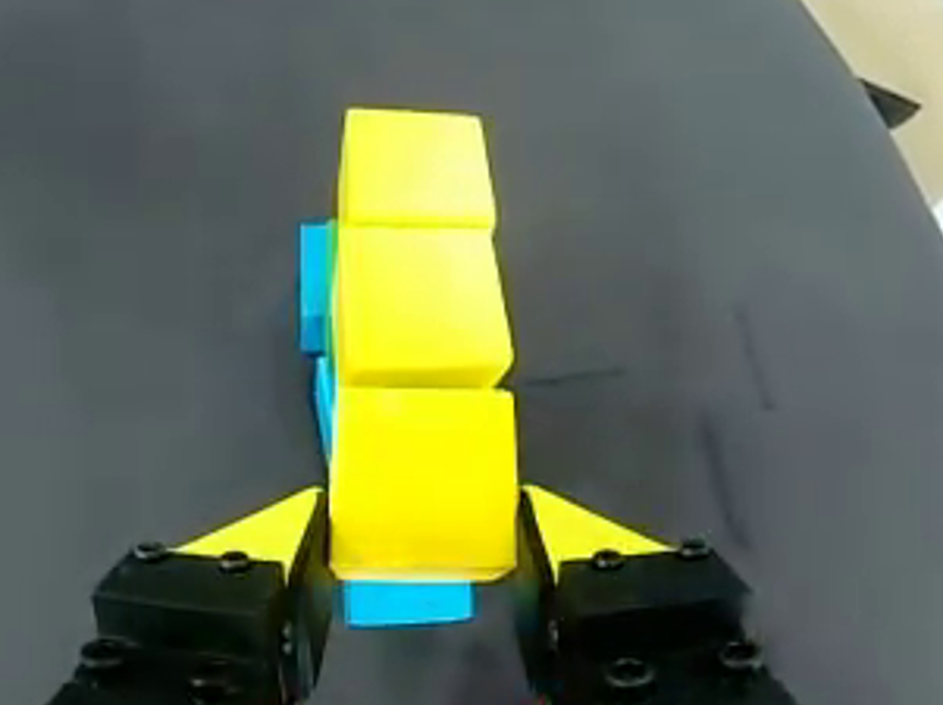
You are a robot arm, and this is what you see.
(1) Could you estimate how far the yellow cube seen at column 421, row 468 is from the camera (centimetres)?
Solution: 10.5 cm
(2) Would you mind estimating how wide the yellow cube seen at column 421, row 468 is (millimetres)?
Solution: 30 mm
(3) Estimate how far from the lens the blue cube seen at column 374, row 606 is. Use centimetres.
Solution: 14.4 cm
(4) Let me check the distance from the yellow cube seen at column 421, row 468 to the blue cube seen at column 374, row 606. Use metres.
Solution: 0.065 m
